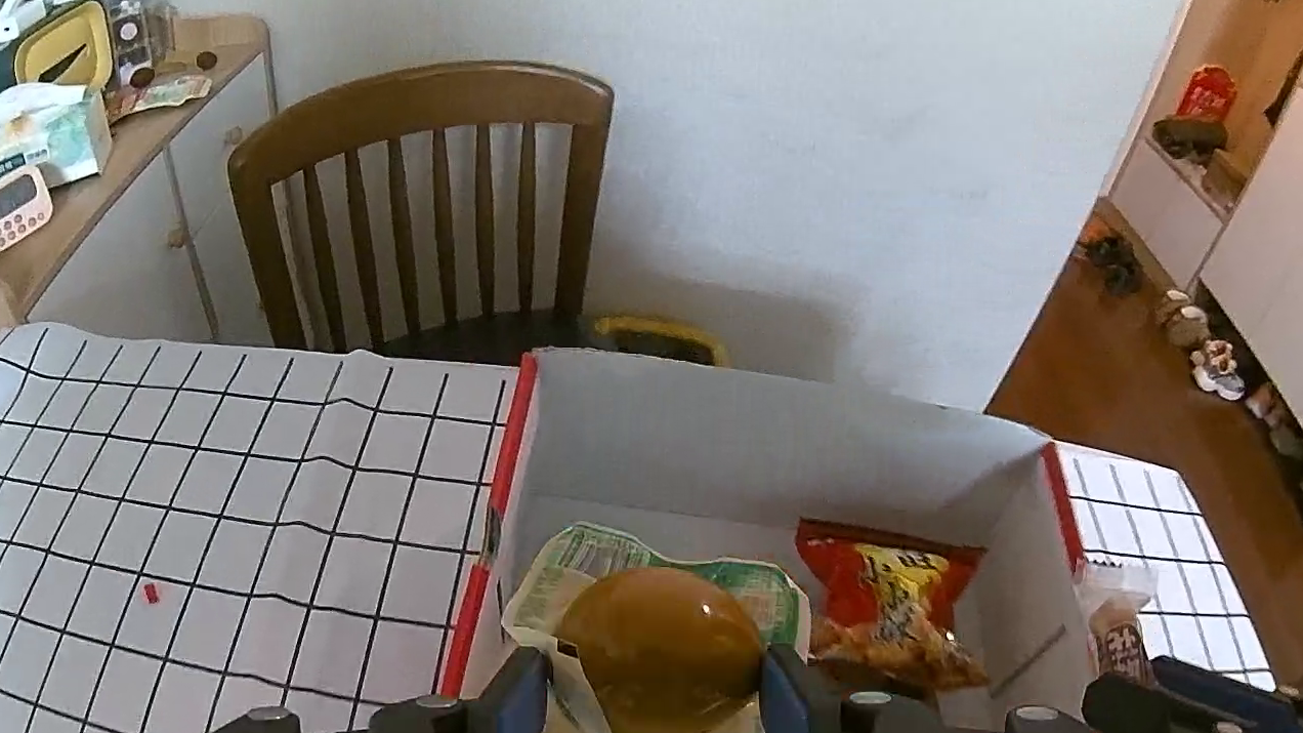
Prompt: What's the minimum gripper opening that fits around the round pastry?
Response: 0.033 meters

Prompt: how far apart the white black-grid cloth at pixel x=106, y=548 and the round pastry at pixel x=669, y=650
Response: 0.401 meters

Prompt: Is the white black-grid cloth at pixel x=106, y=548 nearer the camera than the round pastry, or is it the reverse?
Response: The round pastry

